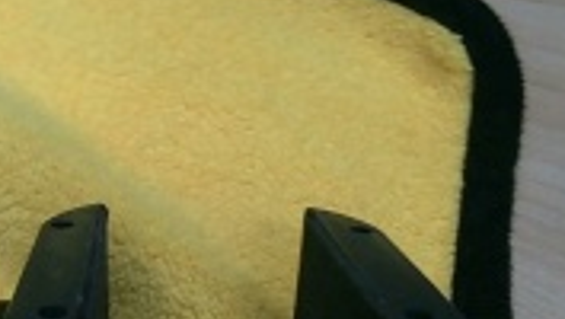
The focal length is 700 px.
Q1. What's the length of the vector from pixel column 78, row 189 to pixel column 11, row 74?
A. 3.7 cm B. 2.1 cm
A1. A.

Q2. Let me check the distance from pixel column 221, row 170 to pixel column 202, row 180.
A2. 0.4 cm

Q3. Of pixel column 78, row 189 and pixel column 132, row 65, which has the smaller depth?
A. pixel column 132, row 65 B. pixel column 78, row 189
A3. B.

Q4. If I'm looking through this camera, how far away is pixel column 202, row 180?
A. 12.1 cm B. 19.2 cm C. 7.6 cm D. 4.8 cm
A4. A.

